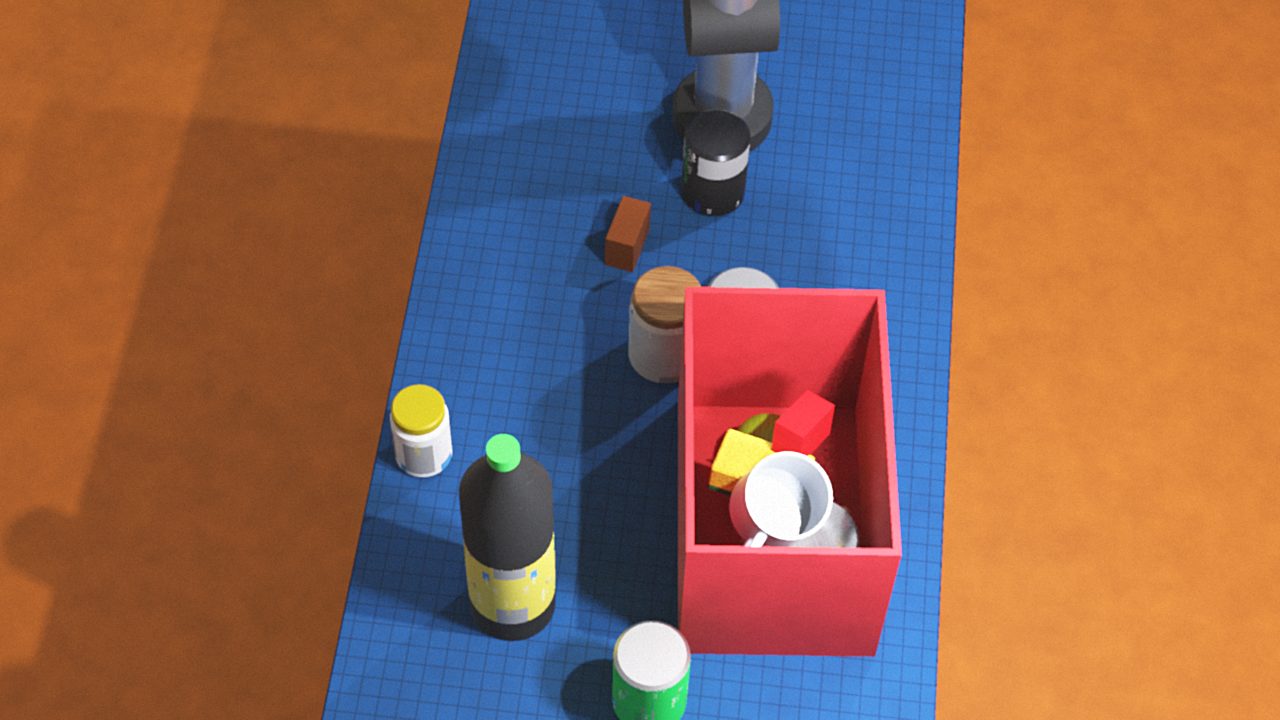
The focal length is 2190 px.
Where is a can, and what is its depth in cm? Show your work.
Position in the image: (715, 162)
Endpoints: (712, 215), (719, 110)
Size in pixels = sqrt((719 - 712)^2 + (215 - 110)^2) = 105 px
True size ≈ 12.4 cm
Depth = focal length * true size / size in pixels = 2190 * 12.4 / 105 = 258.6 cm
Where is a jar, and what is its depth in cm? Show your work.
Position in the image: (658, 322)
Endpoints: (629, 315), (682, 328)
Size in pixels = sqrt((682 - 629)^2 + (328 - 315)^2) = 55 px
True size ≈ 5.9 cm
Depth = focal length * true size / size in pixels = 2190 * 5.9 / 55 = 234.9 cm
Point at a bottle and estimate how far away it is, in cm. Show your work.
Position in the image: (508, 541)
Endpoints: (463, 538), (553, 536)
Size in pixels = sqrt((553 - 463)^2 + (538 - 536)^2) = 90 px
True size ≈ 8.5 cm
Depth = focal length * true size / size in pixels = 2190 * 8.5 / 90 = 206.8 cm
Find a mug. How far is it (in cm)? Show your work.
Position in the image: (780, 501)
Endpoints: (735, 528), (825, 474)
Size in pixels = sqrt((825 - 735)^2 + (528 - 474)^2) = 105 px
True size ≈ 10.1 cm
Depth = focal length * true size / size in pixels = 2190 * 10.1 / 105 = 210.7 cm
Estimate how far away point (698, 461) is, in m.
2.34
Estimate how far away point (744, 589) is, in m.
2.10
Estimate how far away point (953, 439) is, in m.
3.27
